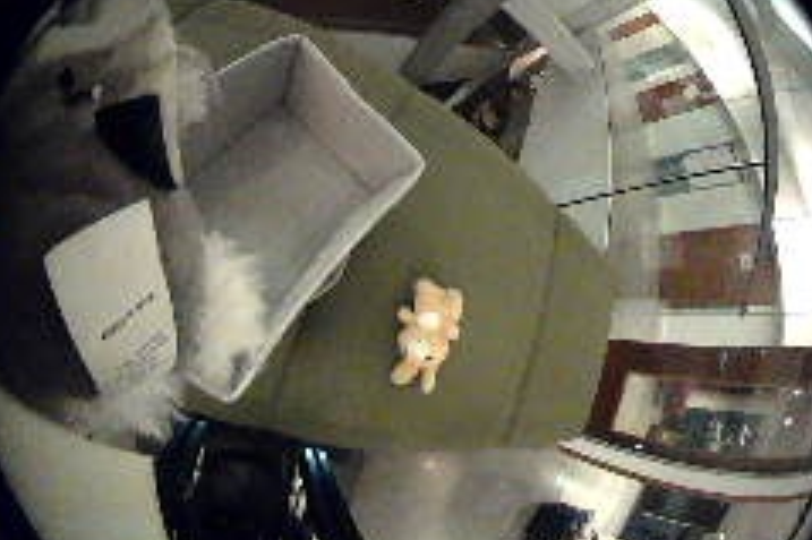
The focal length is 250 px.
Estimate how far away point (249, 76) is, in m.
0.199
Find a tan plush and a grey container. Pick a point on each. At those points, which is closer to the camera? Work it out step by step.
Tan plush: at (429, 331), depth ≈ 39.3 cm
Grey container: at (300, 164), depth ≈ 34.7 cm
Compare the depths: 34.7 < 39.3
Closer: grey container
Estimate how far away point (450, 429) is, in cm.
49.7
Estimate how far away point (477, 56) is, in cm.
364.3
